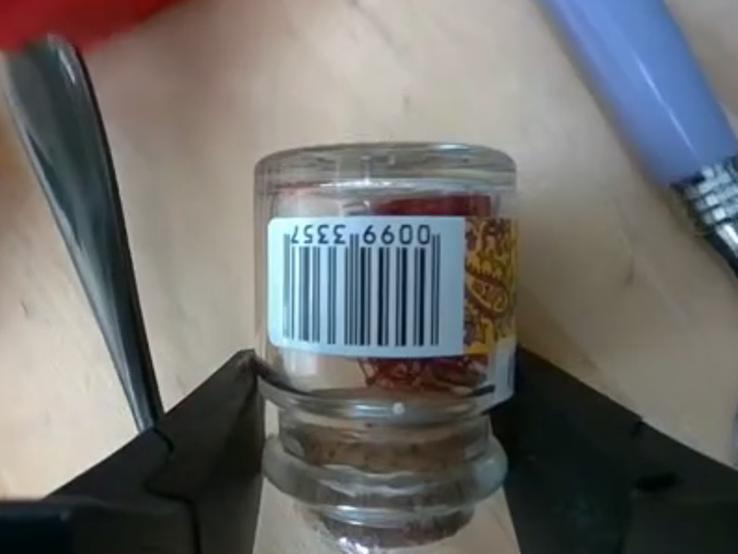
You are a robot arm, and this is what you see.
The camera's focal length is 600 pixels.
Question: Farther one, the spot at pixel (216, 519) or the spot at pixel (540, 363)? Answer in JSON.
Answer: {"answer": "spot at pixel (540, 363)"}

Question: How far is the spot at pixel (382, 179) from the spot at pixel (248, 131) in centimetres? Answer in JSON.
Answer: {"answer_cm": 5.8}

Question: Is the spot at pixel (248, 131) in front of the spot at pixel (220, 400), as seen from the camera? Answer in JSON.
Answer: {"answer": false}

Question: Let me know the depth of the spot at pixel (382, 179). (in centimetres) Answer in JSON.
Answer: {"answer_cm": 7.8}

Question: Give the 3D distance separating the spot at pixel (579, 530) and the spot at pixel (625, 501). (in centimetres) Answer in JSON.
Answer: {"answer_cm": 1.2}

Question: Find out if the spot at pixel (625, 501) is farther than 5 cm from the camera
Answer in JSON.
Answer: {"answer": true}

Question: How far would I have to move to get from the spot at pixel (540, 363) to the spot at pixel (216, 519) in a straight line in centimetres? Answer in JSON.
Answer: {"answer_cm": 5.6}

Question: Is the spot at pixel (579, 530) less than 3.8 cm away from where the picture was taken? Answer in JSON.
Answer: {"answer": false}

